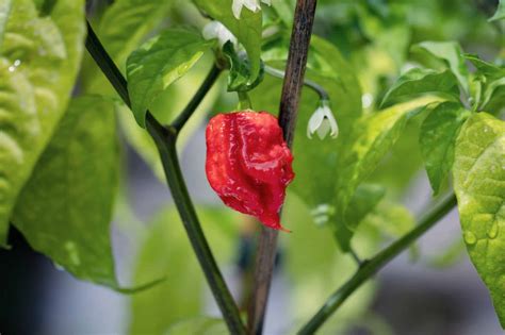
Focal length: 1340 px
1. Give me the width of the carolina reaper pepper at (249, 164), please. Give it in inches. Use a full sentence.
The width across the carolina reaper pepper at (249, 164) works out to 1.3 in.
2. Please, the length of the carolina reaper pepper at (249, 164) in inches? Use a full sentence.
Lengthwise, the carolina reaper pepper at (249, 164) comes in at around 1.9 in.
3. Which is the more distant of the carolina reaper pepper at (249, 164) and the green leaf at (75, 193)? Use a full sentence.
Between the carolina reaper pepper at (249, 164) and the green leaf at (75, 193), the object deeper in the scene is the green leaf.
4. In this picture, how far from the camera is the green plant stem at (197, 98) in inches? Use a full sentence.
The green plant stem at (197, 98) appears at a camera distance of 22.6 in.
